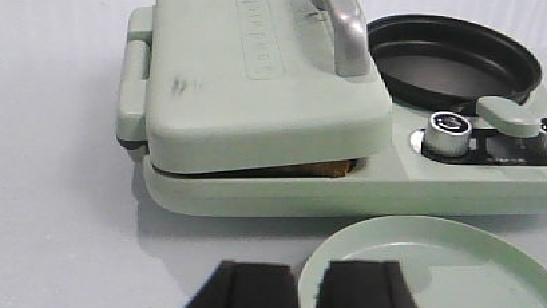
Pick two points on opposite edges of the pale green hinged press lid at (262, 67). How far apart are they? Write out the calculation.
Actual span ≈ 15.2 cm
Endpoints: (149, 79), (370, 57)
Span in the image = √((370 - 149)² + (79 - 57)²) = 222 px
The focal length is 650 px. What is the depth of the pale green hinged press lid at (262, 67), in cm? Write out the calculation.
Depth = focal length · actual span / span in the image = 650 · 15.2 / 222 = 44.5 cm
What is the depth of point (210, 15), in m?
0.526
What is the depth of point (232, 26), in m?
0.510
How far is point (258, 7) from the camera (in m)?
0.535
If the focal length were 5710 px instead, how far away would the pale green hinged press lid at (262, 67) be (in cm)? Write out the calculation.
Depth = focal length · actual span / span in the image = 5710 · 15.2 / 222 = 391.0 cm
